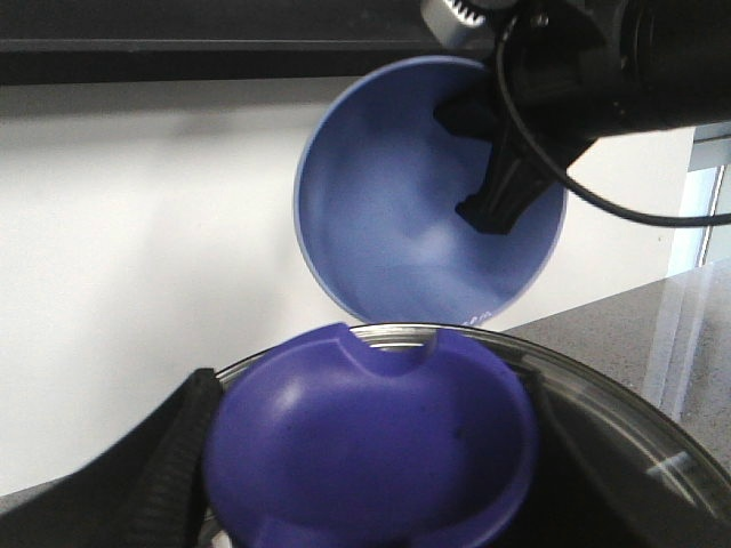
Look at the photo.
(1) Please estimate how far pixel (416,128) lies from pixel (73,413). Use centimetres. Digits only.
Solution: 33.8
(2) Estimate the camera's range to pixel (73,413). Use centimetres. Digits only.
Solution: 43.4
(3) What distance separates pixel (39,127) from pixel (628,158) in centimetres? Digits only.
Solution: 61.3
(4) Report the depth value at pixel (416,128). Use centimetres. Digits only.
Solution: 32.1
